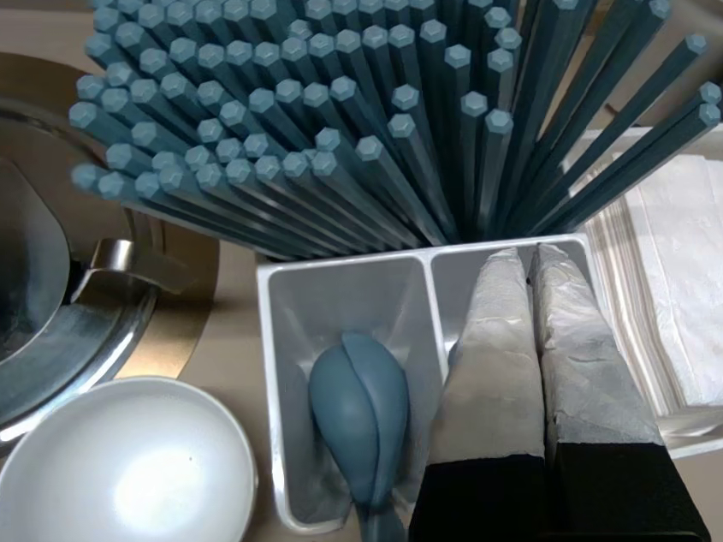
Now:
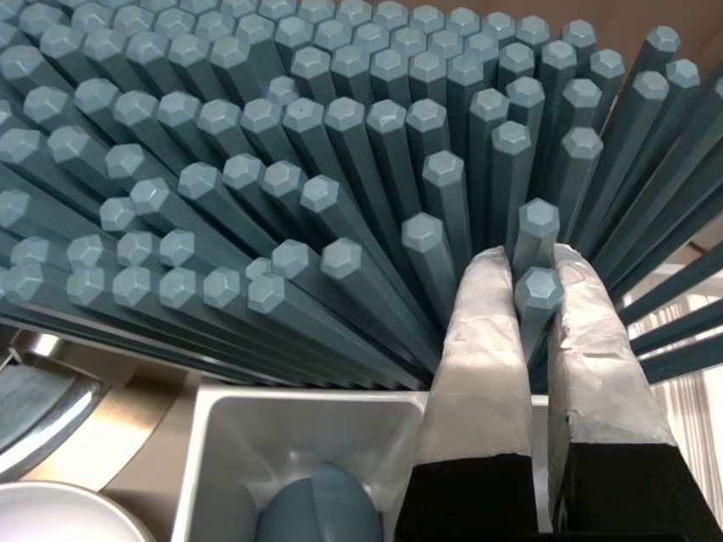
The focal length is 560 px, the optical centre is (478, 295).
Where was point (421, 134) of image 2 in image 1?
[398, 49]
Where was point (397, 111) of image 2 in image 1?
[381, 33]
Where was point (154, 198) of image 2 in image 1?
[237, 113]
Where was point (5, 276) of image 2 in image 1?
[157, 176]
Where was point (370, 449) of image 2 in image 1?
[386, 308]
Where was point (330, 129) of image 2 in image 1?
[340, 53]
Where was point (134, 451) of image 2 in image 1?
[186, 359]
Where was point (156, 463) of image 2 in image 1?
[206, 366]
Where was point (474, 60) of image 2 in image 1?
out of view
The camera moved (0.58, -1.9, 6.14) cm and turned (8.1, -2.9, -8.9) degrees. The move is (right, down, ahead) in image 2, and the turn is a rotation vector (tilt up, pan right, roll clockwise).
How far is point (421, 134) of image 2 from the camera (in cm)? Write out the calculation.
Match in image 1: (398, 49)
Lens distortion: small
With the camera's turn undone = (398, 49) rotated by (-8.1, 2.9, 8.9) degrees = (461, 132)
Shift in x = 461 - 421 = 40 px
Pixels from centre = 461 - 478 = -17 px
Depth = (focal length * move right - pixels from centre * move ahead) / shift = (560 * 0.58 - (-17) * 6.14) / 40 = (324.8 - (-104.38)) / 40 = 429.18 / 40 = 10.7 cm
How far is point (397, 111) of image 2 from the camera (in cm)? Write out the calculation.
Match in image 1: (381, 33)
Lens distortion: small
With the camera's turn undone = (381, 33) rotated by (-8.1, 2.9, 8.9) degrees = (448, 116)
Shift in x = 448 - 397 = 51 px
Pixels from centre = 448 - 478 = -30 px
Depth = (focal length * move right - pixels from centre * move ahead) / shift = (560 * 0.58 - (-30) * 6.14) / 51 = (324.8 - (-184.2)) / 51 = 509 / 51 = 10.0 cm
